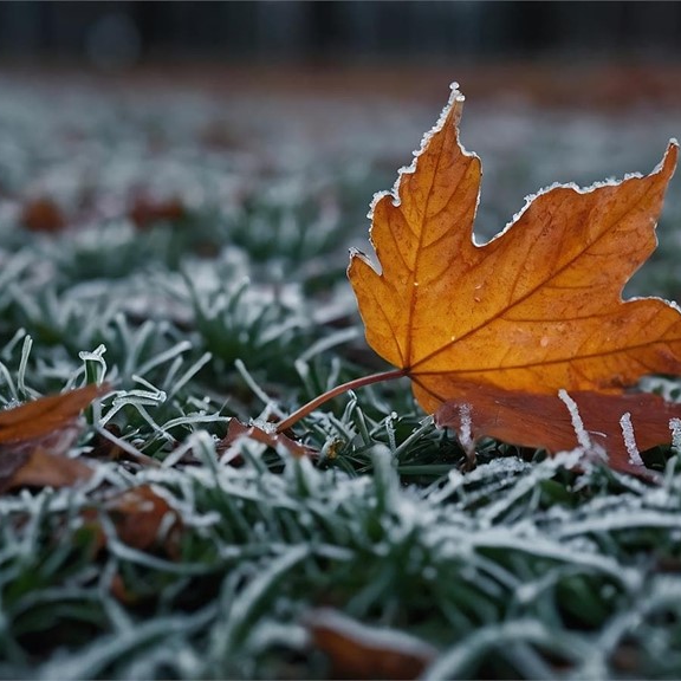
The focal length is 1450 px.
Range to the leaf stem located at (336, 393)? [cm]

Approximately 32.6 centimeters

